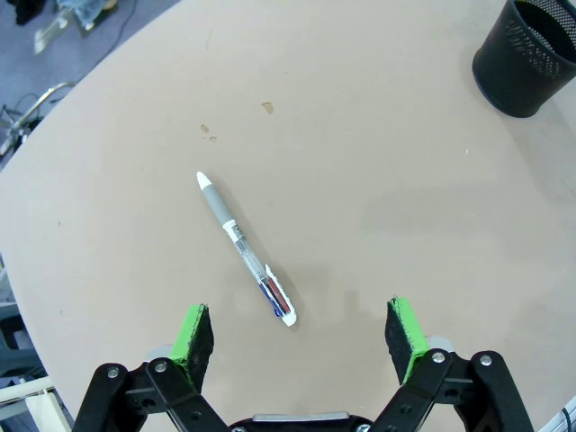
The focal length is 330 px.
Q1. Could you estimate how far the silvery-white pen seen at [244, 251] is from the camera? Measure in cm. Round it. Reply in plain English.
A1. The silvery-white pen seen at [244, 251] appears at a camera distance of 24 cm.

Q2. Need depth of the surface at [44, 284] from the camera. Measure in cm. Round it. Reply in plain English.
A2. The surface at [44, 284] lies at roughly 28 cm from the camera.

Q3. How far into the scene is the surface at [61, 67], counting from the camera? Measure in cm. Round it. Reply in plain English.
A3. Measured from the camera, the surface at [61, 67] is 141 cm away.

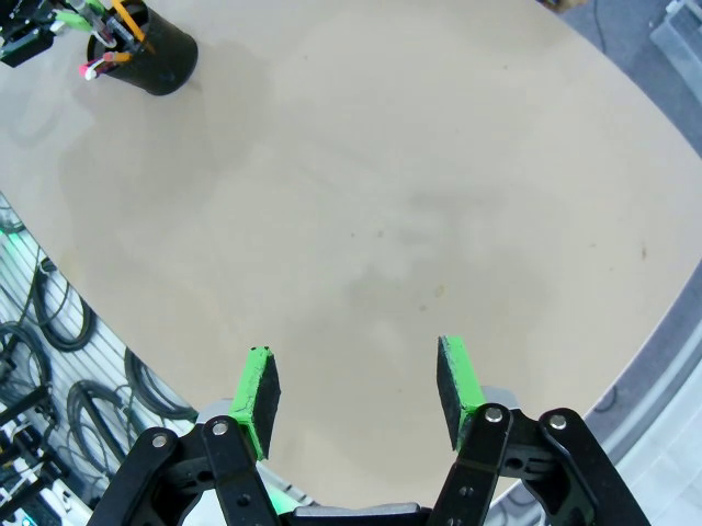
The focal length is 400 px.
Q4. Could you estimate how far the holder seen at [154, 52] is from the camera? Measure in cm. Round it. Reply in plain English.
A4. The holder seen at [154, 52] appears at a camera distance of 30 cm.

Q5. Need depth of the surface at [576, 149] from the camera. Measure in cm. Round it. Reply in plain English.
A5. The surface at [576, 149] lies at roughly 34 cm from the camera.

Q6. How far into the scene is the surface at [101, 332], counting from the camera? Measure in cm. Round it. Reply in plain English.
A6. Measured from the camera, the surface at [101, 332] is 59 cm away.

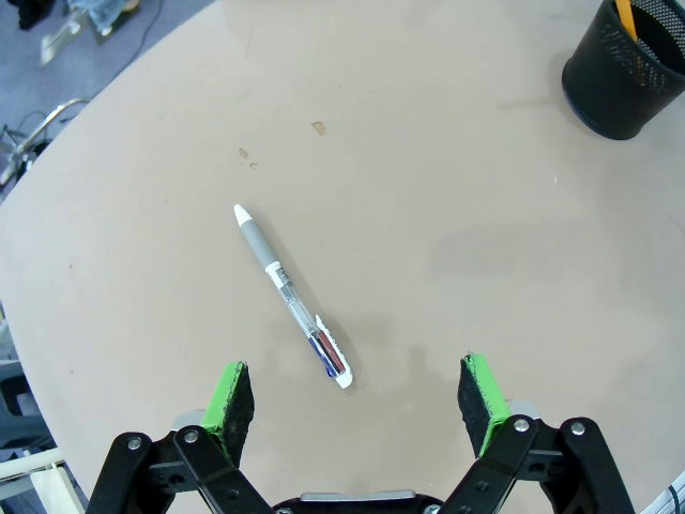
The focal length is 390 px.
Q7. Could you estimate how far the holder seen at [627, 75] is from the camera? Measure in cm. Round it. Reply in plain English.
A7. The holder seen at [627, 75] appears at a camera distance of 17 cm.

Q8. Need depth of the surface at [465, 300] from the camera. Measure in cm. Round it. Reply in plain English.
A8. The surface at [465, 300] lies at roughly 24 cm from the camera.

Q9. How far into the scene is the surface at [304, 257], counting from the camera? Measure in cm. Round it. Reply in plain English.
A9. Measured from the camera, the surface at [304, 257] is 25 cm away.

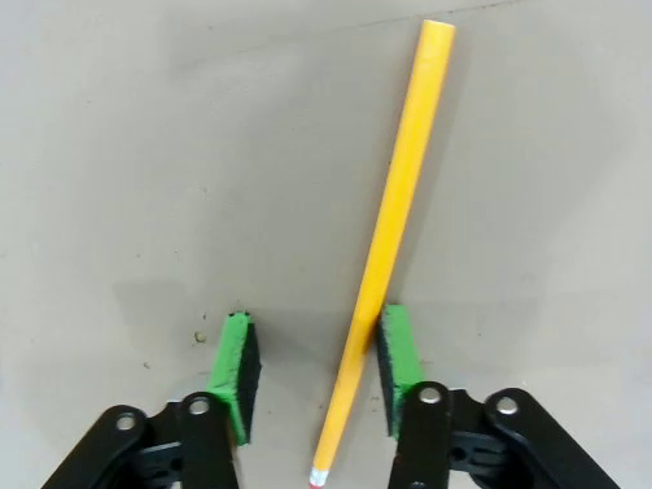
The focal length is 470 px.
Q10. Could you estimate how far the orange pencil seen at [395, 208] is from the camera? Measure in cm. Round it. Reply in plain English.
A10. The orange pencil seen at [395, 208] appears at a camera distance of 13 cm.

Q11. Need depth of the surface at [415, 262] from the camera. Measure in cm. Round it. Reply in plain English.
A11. The surface at [415, 262] lies at roughly 14 cm from the camera.

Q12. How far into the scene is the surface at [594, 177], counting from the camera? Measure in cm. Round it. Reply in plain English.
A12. Measured from the camera, the surface at [594, 177] is 13 cm away.

